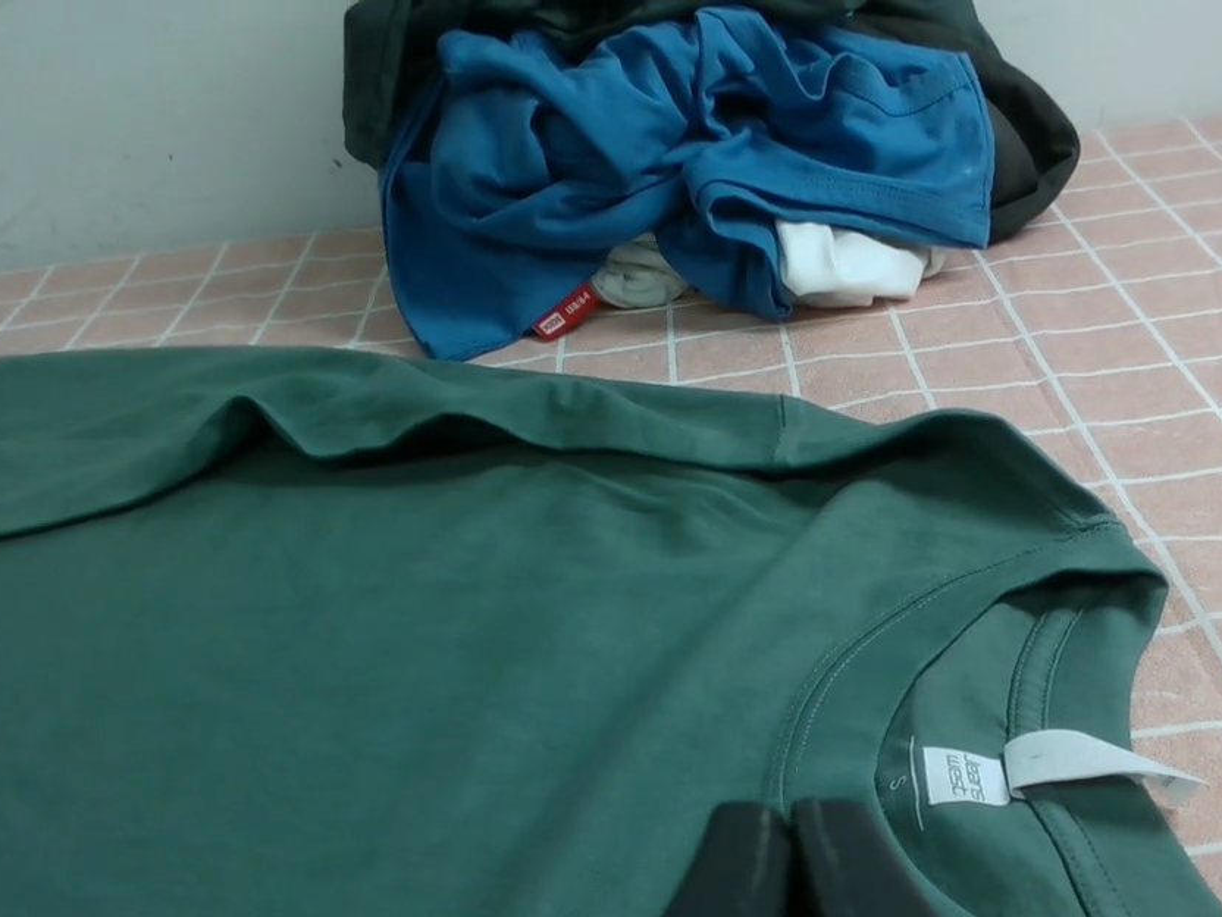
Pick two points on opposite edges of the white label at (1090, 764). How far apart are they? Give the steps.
True size ≈ 4.5 cm
Endpoints: (1003, 755), (1190, 775)
Apparent size = √((1190 − 1003)² + (775 − 755)²) = 188 px
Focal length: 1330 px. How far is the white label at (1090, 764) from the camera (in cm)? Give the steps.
Distance from the camera = focal length × true size ÷ apparent size = 1330 × 4.5 ÷ 188 = 31.8 cm
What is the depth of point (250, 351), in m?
0.584
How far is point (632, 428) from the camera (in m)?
0.484
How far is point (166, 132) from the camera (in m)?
0.721
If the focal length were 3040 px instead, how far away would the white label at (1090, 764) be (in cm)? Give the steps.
Distance from the camera = focal length × true size ÷ apparent size = 3040 × 4.5 ÷ 188 = 72.8 cm
